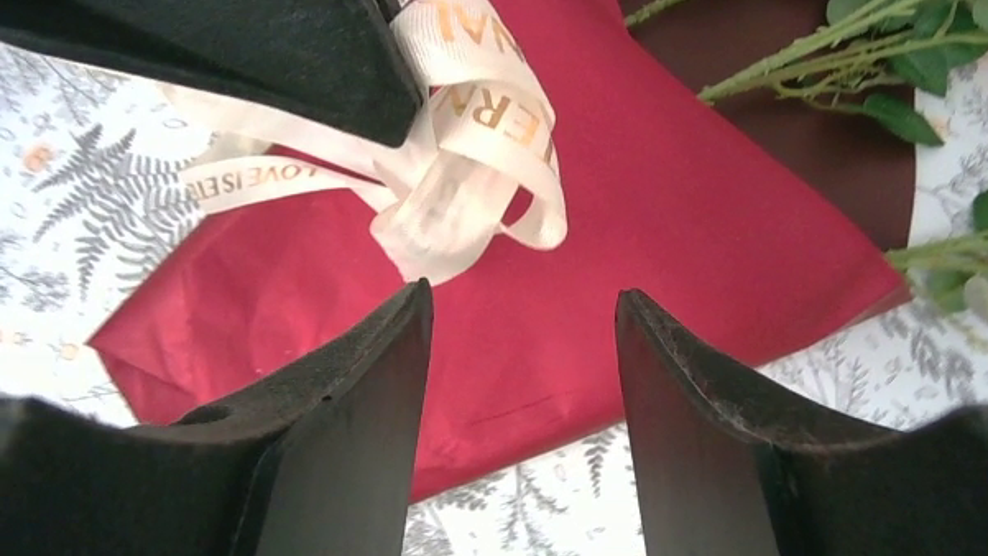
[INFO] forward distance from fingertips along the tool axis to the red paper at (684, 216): 12 cm
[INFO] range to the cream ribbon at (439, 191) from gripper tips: 3 cm
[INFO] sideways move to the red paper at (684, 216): right: 8 cm
